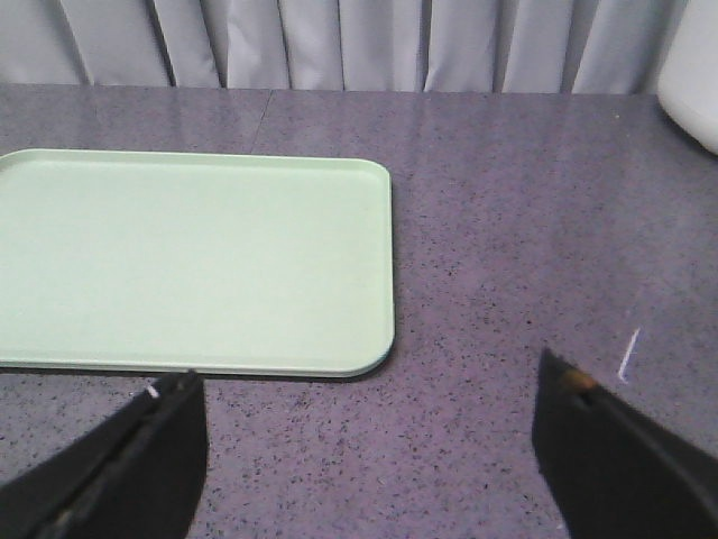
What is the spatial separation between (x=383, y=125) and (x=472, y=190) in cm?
15.8

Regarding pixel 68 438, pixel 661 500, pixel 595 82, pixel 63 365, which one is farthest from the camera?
pixel 595 82

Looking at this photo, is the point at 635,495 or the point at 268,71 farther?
the point at 268,71

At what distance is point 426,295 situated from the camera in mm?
401

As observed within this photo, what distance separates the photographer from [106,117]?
24.66 inches

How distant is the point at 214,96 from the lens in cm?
67.8

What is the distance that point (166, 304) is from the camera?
38.8cm

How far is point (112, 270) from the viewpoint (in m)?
0.417

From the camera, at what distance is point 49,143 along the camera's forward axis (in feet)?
1.893

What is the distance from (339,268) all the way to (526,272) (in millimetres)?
143

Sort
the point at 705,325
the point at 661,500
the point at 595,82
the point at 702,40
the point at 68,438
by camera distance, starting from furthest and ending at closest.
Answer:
the point at 595,82 → the point at 702,40 → the point at 705,325 → the point at 68,438 → the point at 661,500

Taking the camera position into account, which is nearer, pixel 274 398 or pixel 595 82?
pixel 274 398

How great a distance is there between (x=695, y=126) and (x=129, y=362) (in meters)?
0.553

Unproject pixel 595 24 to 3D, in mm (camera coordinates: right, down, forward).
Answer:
(276, -267, 642)

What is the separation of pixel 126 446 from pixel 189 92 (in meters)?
0.663

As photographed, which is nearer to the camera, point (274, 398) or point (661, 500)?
point (661, 500)

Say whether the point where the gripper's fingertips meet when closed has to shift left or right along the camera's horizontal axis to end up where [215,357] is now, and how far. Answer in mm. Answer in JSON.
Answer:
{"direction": "left", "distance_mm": 91}

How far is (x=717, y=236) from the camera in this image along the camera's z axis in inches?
18.08

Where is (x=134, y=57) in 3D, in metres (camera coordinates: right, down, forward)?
(-0.277, -0.248, 0.697)

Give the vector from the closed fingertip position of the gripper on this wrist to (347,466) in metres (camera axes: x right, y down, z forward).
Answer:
(-0.007, 0.080, 0.179)

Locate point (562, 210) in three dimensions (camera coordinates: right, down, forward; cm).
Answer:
(18.2, -4.0, 48.8)

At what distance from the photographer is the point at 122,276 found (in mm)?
411

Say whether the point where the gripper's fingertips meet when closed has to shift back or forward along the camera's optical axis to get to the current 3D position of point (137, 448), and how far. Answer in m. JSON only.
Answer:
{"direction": "back", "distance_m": 0.030}

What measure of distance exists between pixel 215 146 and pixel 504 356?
14.66 inches

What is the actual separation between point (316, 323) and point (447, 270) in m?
0.114

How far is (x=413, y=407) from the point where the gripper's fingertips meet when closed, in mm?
218

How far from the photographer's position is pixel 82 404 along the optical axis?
1.068 feet
